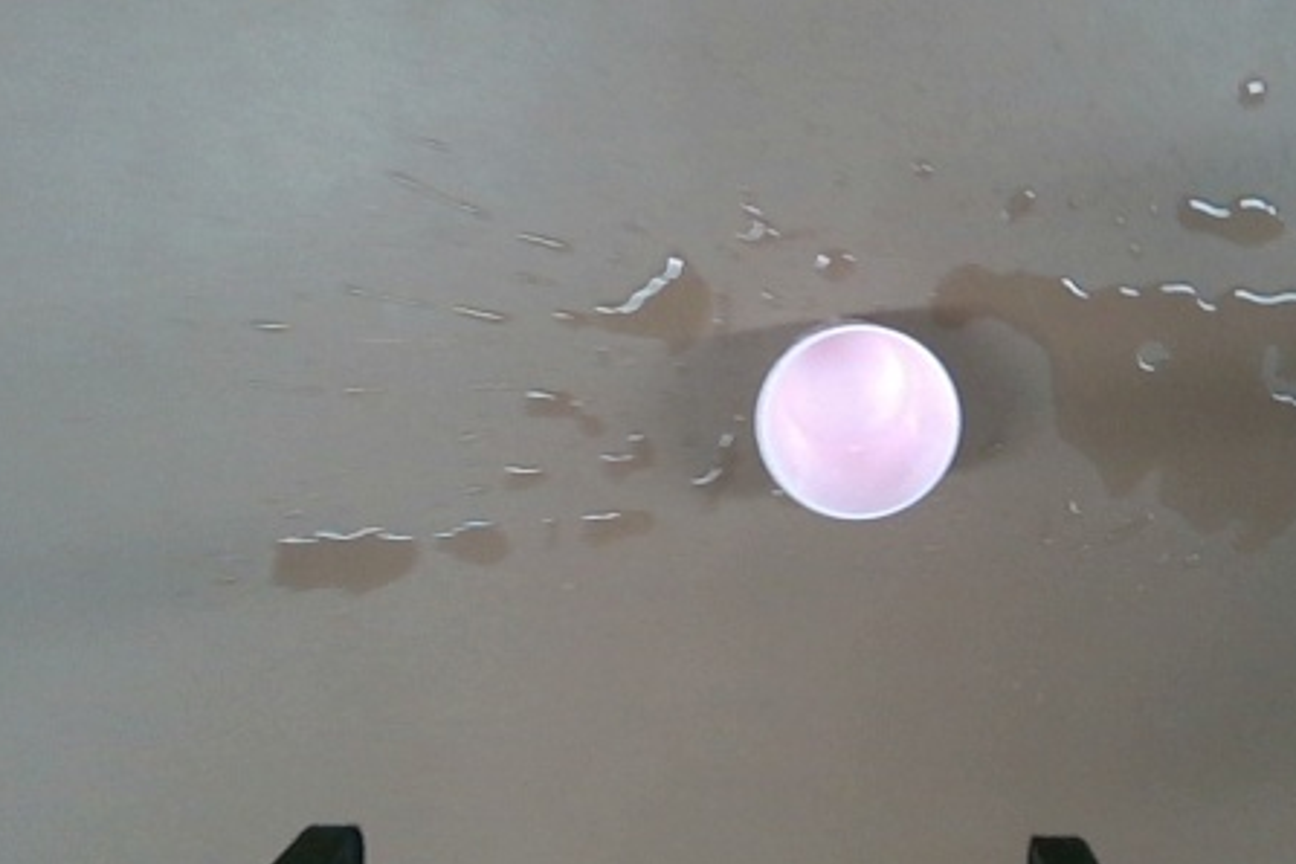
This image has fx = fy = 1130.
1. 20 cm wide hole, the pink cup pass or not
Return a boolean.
True
